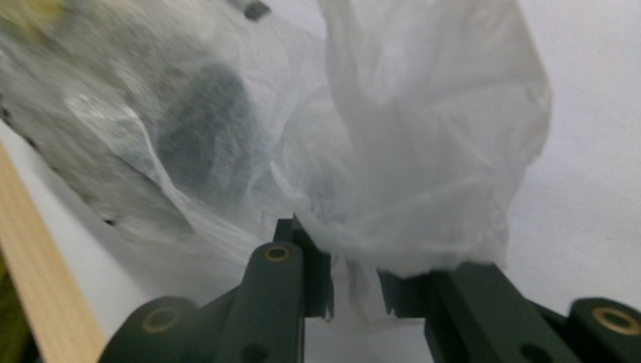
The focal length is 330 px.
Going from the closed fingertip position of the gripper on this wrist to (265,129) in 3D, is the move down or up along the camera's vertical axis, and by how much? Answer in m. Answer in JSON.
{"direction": "up", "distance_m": 0.033}

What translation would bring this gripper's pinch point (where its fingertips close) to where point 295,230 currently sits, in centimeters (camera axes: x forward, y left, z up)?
(-2.8, 1.5, -0.6)

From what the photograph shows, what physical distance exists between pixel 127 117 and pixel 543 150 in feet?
0.70

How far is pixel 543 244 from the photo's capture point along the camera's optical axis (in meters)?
0.14

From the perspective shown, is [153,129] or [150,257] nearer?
[150,257]

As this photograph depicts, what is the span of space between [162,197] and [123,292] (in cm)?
4.4

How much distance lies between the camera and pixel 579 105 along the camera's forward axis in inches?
6.72

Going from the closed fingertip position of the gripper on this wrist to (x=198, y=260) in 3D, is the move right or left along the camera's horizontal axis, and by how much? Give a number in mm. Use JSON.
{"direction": "left", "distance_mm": 57}

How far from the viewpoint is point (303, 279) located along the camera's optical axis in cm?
6.5

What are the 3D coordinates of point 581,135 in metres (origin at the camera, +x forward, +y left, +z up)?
(0.161, -0.129, 0.023)

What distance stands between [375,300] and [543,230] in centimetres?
9.7

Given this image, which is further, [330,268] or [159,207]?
[159,207]

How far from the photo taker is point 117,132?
6.77 inches

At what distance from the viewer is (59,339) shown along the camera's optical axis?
137 mm

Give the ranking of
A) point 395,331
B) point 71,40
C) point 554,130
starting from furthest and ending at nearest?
point 71,40 > point 554,130 > point 395,331

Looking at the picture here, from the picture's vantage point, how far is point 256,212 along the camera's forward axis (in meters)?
0.14

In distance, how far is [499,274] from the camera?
0.07 meters

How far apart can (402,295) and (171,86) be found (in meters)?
0.17

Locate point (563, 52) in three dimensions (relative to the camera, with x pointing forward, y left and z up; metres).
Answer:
(0.193, -0.144, 0.076)

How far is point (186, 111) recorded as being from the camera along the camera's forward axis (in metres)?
0.18

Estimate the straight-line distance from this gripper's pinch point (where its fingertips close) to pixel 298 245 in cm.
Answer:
3.6

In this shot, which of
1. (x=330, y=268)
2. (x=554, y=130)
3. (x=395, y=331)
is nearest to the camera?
(x=330, y=268)

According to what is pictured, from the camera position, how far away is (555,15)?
0.21 meters

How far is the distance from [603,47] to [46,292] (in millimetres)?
322

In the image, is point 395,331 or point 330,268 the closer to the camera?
point 330,268

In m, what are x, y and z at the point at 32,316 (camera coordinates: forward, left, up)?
(0.146, 0.128, -0.060)

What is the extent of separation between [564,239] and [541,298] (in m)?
0.03
